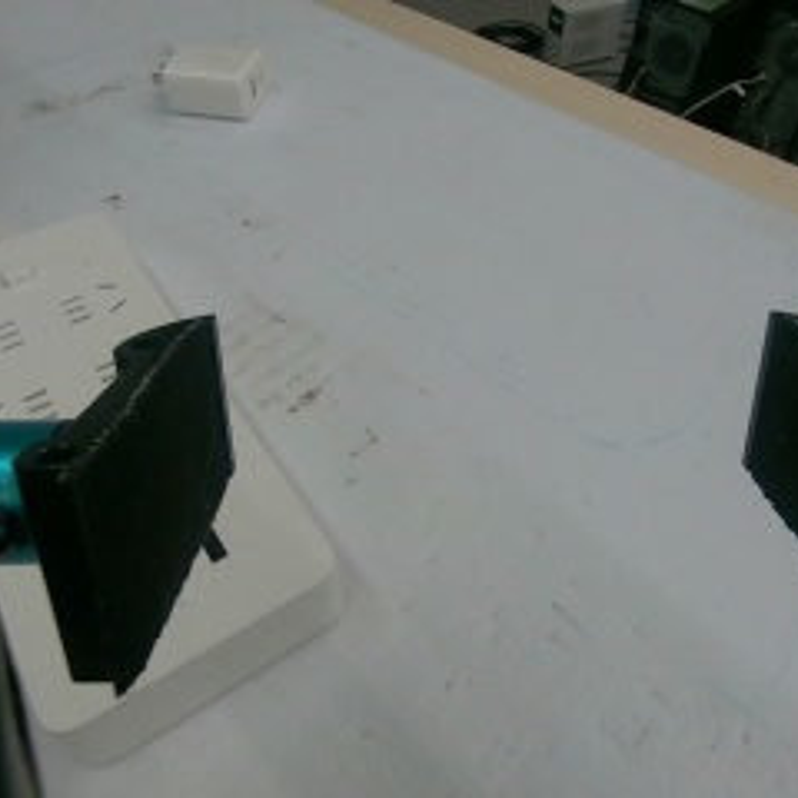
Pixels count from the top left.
> What size is the white charger along its longest edge? Measure in inches.
The true length of the white charger, not its pixel size, is 2.5 inches.
> Please report the distance between the lens and the white charger. Measure in inches.
Looking through the camera, the white charger is about 16.4 inches away.
> would the white charger be more than 0.7 inches across
(yes/no)
Yes
